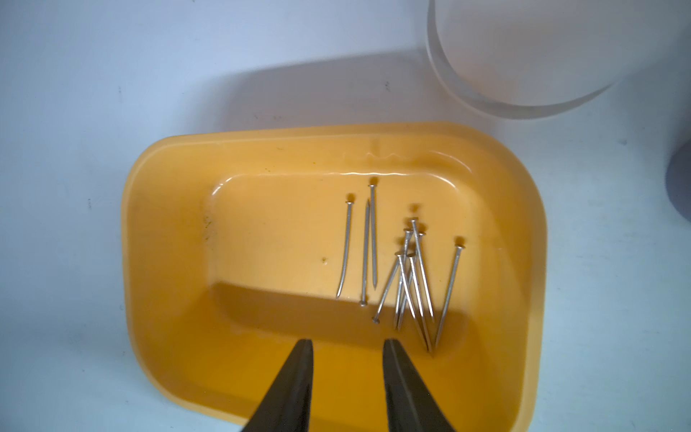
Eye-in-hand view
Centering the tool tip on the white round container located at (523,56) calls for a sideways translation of 108 mm to the right.
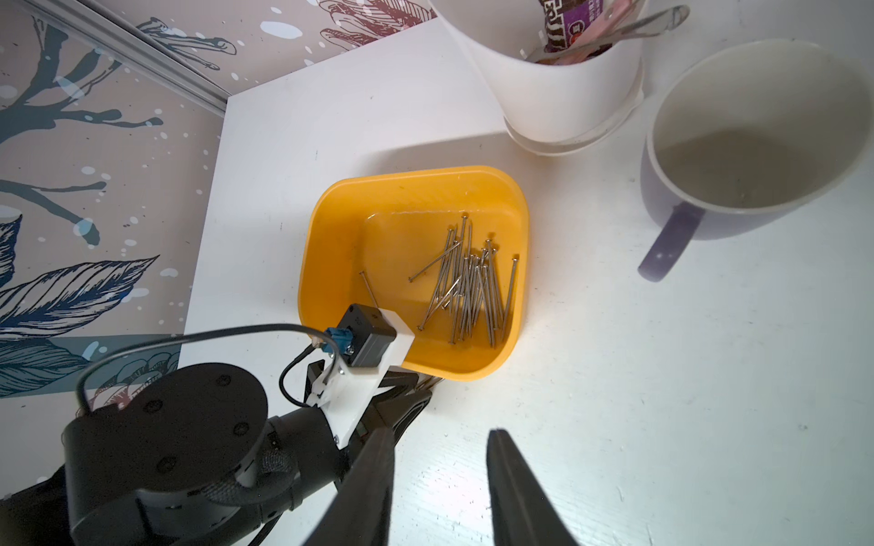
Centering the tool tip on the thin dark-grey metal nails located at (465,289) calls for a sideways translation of 26 mm to the right.
